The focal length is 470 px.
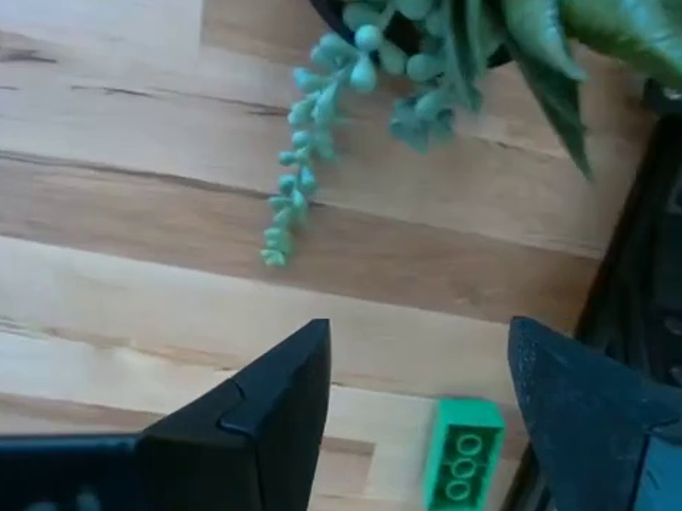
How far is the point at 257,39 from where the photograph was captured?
194 mm

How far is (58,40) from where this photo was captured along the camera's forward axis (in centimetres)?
19.6

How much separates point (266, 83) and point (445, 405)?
0.18 m

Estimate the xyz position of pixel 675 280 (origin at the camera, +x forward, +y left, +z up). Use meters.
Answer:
(0.187, -0.144, -0.011)

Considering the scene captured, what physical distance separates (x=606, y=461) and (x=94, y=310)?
23.6cm

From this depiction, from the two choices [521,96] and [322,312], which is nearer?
[521,96]

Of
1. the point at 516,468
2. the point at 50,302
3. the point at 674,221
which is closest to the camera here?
the point at 674,221

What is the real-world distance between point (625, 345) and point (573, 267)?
0.04 m

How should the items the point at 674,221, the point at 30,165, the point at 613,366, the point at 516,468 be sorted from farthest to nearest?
the point at 516,468 > the point at 30,165 > the point at 674,221 > the point at 613,366

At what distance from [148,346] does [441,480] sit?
169mm

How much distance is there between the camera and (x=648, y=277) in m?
0.19

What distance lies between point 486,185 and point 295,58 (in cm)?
10.1

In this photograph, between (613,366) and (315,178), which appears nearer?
(613,366)

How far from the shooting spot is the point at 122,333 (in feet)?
0.80

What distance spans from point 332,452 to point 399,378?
0.205 ft

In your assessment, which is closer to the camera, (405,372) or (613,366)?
(613,366)

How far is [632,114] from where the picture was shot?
0.20m

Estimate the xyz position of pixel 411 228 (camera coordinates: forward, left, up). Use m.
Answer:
(0.220, -0.034, 0.013)

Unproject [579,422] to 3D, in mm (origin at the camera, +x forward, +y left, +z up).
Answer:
(71, -38, -27)

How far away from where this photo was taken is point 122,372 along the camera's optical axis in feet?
0.82

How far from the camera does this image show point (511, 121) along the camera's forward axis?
201mm

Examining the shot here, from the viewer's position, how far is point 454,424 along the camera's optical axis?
232mm

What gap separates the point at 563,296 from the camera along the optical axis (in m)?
0.23
